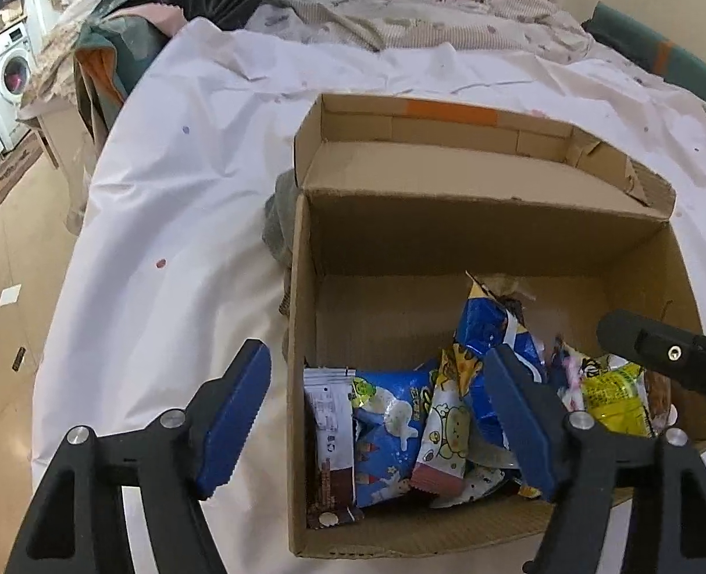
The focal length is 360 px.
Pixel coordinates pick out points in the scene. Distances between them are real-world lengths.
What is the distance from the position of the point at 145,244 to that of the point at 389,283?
0.234m

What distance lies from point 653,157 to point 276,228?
658 millimetres

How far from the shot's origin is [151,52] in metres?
0.338

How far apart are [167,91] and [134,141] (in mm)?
85

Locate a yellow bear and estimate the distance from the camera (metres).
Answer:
(447, 428), 0.186 metres

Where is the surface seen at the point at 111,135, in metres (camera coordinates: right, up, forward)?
(-0.280, 0.163, 0.313)

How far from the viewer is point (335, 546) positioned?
0.128 meters

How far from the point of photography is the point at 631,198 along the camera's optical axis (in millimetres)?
223

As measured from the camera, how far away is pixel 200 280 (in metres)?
0.298

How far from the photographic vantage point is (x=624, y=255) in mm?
248

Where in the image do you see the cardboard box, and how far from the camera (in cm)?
[642,207], 20.6 cm

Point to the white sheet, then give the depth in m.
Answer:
[171, 207], 0.326 m

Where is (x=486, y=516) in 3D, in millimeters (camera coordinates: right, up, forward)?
(70, -129, 159)

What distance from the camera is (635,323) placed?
0.108 m

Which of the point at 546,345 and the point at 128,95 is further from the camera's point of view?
the point at 128,95

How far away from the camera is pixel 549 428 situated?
0.072 m

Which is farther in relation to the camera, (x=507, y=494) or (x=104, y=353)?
(x=104, y=353)

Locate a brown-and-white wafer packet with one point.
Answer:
(334, 440)

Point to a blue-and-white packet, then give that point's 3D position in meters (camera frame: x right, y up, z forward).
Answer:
(392, 423), at (0.020, -0.074, 0.183)

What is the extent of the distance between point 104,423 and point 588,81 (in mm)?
935

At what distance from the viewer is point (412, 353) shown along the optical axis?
25.7 centimetres

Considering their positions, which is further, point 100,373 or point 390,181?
point 100,373
